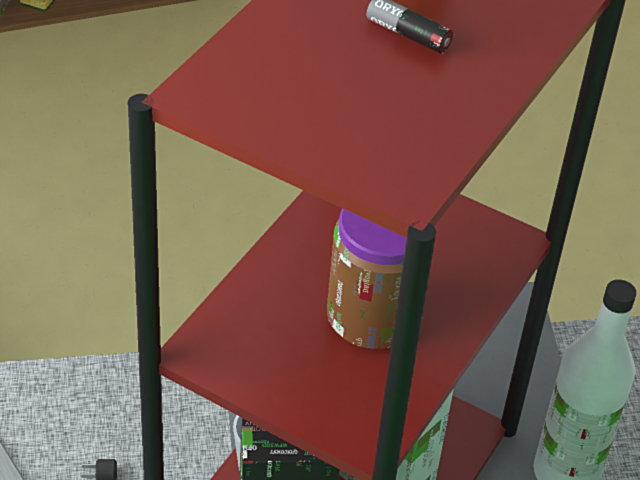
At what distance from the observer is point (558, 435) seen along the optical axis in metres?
1.613

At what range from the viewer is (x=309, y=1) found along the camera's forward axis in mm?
1243

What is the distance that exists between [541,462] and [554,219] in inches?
12.88

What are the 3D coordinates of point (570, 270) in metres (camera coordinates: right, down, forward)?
(0.521, 0.063, 3.145)

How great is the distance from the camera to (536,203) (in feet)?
10.754

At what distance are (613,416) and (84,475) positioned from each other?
570 mm

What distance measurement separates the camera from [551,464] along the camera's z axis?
5.411 feet

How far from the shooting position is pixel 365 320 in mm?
1356

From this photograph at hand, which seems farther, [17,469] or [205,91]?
[17,469]

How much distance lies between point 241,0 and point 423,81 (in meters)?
2.591

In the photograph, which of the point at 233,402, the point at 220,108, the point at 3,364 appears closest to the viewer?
the point at 220,108

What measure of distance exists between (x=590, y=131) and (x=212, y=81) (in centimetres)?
40.3

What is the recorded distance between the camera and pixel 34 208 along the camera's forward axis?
3.177 meters

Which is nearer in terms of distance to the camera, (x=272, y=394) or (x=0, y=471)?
(x=272, y=394)

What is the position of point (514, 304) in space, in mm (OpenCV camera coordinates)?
(240, 80, 1869)

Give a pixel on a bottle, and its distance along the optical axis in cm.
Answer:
[589, 394], 154.5 cm

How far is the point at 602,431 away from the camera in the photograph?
1.589 metres

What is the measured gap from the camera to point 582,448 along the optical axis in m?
1.607
